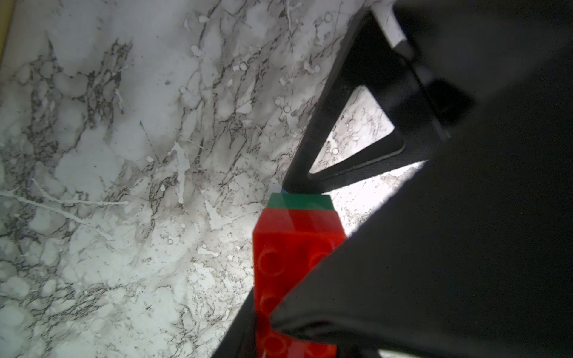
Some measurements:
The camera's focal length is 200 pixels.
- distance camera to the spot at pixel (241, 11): 12 cm
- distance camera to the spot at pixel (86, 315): 20 cm
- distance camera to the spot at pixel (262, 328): 7 cm
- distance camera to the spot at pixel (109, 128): 15 cm
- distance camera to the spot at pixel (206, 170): 15 cm
